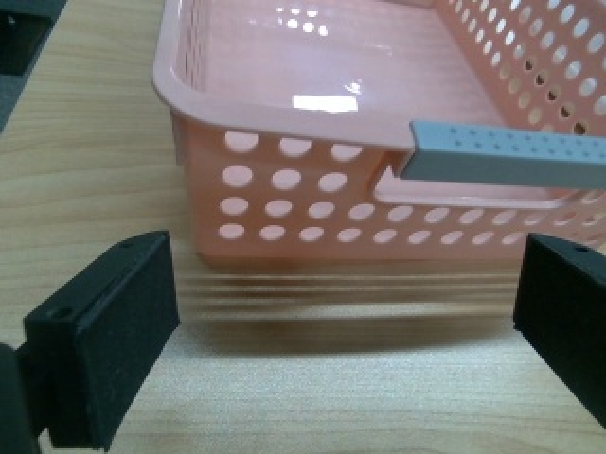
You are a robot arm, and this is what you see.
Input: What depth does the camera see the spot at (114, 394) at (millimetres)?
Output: about 70 mm
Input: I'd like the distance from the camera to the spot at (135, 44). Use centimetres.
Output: about 25.0 cm
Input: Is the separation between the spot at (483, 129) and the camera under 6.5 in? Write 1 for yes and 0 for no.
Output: 1
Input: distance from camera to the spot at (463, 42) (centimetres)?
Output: about 31.4 cm
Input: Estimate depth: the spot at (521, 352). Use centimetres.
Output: about 17.0 cm
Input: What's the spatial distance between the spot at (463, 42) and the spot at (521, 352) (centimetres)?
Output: about 24.5 cm
